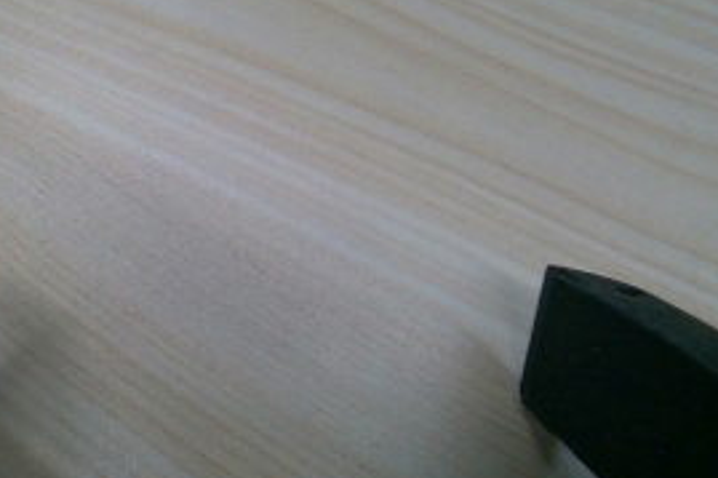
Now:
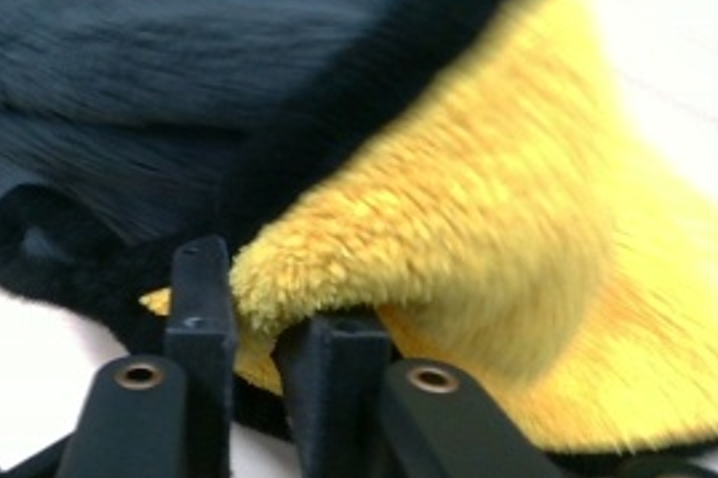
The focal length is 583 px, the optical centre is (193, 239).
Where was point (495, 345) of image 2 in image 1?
out of view
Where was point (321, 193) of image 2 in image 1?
out of view
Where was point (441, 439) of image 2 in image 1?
on the gripper
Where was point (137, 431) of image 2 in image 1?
on the gripper
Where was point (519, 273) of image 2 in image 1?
out of view
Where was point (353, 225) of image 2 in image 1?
out of view
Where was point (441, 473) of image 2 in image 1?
on the gripper
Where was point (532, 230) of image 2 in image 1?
out of view
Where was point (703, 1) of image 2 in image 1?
out of view
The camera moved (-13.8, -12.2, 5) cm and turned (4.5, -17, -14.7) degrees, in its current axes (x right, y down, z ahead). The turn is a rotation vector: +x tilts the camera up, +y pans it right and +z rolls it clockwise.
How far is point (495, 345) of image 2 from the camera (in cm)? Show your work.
In image 1: out of view, so can't triangulate
Depth by eye ≈ 9.7 cm
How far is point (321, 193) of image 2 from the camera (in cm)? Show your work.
In image 1: out of view, so can't triangulate
Depth by eye ≈ 9.2 cm
